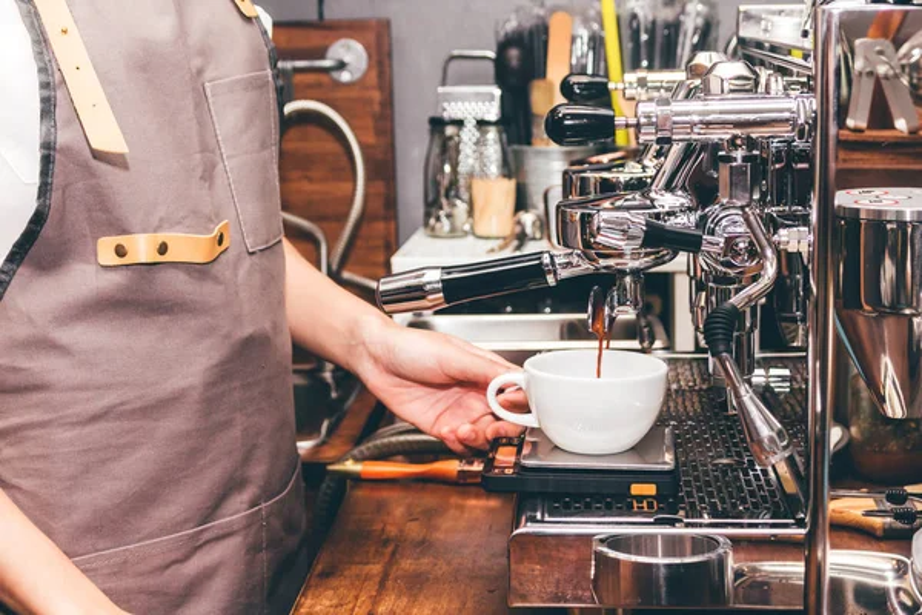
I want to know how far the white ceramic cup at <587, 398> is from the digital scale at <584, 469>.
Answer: ~5 centimeters
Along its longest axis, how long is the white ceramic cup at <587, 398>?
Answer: ~13 centimeters
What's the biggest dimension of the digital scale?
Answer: ~14 centimeters
